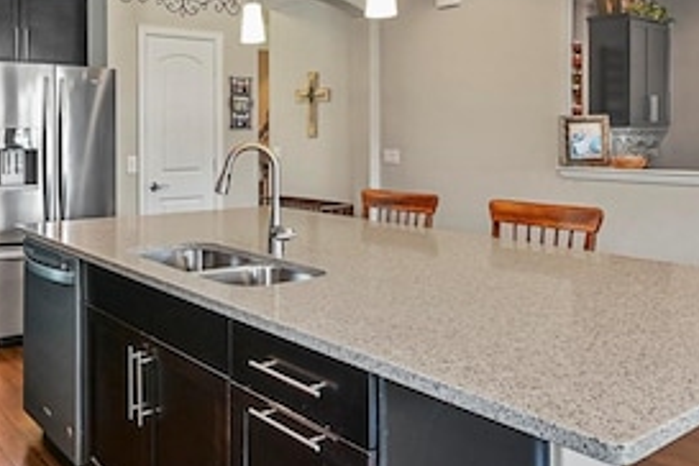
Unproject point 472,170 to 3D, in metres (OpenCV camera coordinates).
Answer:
(0.89, -0.52, 5.73)

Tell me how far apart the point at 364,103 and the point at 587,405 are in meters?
5.43

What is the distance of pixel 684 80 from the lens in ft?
21.6

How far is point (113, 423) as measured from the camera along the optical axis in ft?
7.48

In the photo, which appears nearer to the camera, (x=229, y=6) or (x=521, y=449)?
(x=521, y=449)

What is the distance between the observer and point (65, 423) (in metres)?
2.51

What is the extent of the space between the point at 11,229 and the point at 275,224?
2.22m

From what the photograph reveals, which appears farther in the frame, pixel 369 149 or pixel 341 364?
pixel 369 149

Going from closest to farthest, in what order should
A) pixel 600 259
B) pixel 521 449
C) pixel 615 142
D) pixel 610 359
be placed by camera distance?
pixel 610 359 → pixel 521 449 → pixel 600 259 → pixel 615 142

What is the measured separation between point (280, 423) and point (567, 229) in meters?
1.67

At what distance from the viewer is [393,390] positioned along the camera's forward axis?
1411mm

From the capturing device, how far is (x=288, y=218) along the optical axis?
126 inches

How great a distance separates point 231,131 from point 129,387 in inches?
135

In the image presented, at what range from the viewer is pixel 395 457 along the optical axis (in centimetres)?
144

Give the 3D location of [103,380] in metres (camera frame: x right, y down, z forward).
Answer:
(-0.85, 0.50, 2.31)

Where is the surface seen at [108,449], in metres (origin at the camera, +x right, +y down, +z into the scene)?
(-0.82, 0.73, 2.32)

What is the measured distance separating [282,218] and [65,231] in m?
0.97

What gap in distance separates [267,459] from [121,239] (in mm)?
1182

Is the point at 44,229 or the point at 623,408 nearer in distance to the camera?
the point at 623,408

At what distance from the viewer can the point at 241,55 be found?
5250 mm

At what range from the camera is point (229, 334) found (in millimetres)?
1739

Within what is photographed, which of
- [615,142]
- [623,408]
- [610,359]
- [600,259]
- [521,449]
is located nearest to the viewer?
[623,408]

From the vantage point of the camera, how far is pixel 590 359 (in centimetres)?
139
